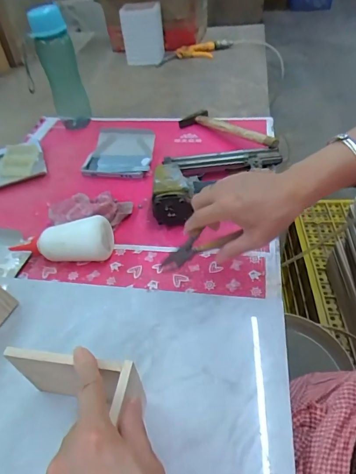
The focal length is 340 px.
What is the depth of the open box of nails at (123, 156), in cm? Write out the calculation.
Opposite edges: (86, 160), (152, 159)
Actual size ~ 13.3 cm
Size in pixels = sqrt((152 - 86)**2 + (160 - 159)**2) = 66 px
Distance from the camera = focal length * actual size / size in pixels = 340 * 13.3 / 66 = 68.5 cm
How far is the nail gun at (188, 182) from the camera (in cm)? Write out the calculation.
Opposite edges: (153, 175), (280, 163)
Actual size ~ 21.4 cm
Size in pixels = sqrt((280 - 153)**2 + (175 - 163)**2) = 128 px
Distance from the camera = focal length * actual size / size in pixels = 340 * 21.4 / 128 = 56.8 cm
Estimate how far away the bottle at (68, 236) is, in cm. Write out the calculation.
Opposite edges: (9, 247), (114, 247)
Actual size ~ 15.5 cm
Size in pixels = 114 - 9 = 105 px
Distance from the camera = focal length * actual size / size in pixels = 340 * 15.5 / 105 = 50.2 cm
